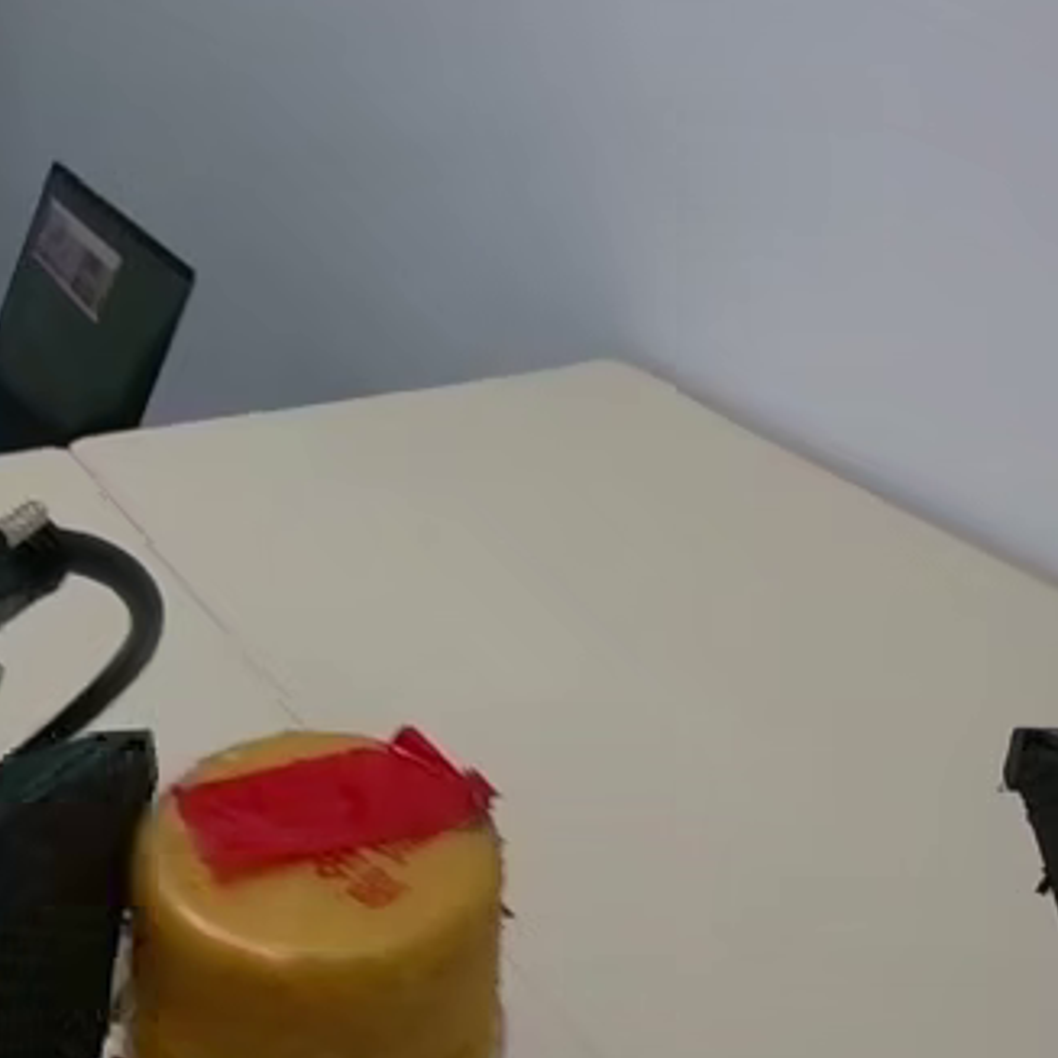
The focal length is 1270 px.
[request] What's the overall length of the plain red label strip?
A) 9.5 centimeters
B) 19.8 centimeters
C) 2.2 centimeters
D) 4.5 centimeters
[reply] C)
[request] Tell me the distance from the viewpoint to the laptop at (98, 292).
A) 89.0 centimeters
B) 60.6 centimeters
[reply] A)
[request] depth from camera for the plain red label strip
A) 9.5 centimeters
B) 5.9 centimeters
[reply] A)
